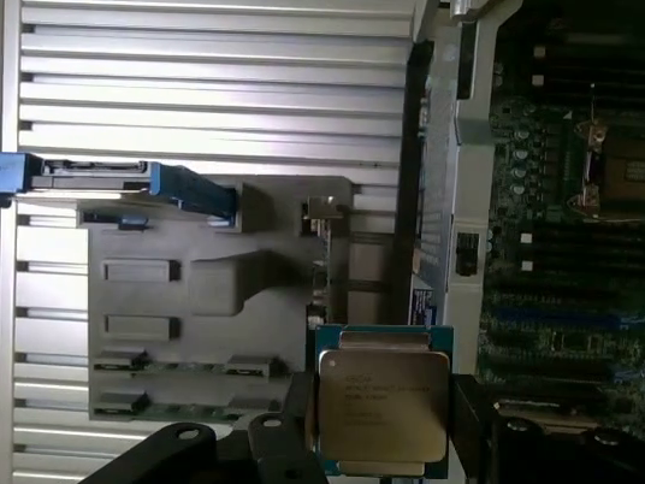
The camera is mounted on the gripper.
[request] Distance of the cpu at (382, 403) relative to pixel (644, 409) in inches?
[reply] 12.9
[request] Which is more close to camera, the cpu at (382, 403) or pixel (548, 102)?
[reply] cpu at (382, 403)
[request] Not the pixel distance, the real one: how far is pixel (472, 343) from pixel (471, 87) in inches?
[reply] 4.8
